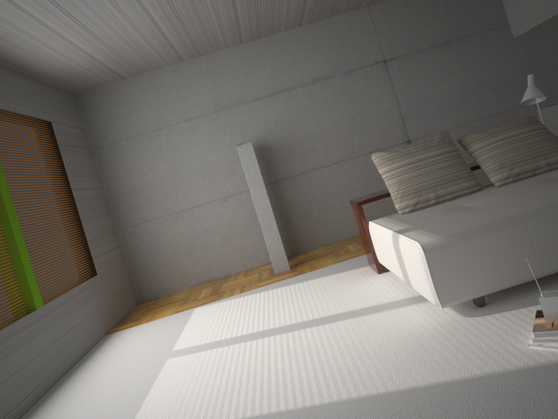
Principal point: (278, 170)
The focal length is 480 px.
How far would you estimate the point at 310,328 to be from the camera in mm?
3656

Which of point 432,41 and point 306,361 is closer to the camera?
point 306,361

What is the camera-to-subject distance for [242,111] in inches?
274

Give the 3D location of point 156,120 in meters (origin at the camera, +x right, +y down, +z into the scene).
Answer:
(-1.76, -0.73, 6.94)

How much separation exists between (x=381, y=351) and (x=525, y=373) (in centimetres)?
87

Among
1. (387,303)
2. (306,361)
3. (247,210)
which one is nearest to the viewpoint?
(306,361)

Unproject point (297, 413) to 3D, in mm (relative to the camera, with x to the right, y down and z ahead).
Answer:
(96, 1235, 2453)

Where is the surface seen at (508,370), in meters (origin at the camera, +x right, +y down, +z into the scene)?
(1.08, 0.93, 2.26)

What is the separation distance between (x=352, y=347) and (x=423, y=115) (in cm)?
470

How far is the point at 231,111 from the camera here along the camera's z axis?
22.9 ft

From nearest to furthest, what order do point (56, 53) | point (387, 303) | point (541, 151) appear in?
point (387, 303) < point (541, 151) < point (56, 53)

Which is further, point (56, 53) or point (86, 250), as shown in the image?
point (86, 250)

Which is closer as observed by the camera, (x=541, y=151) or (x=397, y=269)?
(x=397, y=269)

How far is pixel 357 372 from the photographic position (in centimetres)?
270

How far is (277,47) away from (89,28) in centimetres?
288

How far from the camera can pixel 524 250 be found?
9.86ft

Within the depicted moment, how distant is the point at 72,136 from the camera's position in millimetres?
6382

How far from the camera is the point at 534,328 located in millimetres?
2382

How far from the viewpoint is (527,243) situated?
301 centimetres

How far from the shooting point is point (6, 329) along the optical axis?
378 cm

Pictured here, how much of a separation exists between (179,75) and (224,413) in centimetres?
519

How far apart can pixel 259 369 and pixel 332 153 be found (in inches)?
166

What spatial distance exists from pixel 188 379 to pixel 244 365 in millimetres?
415
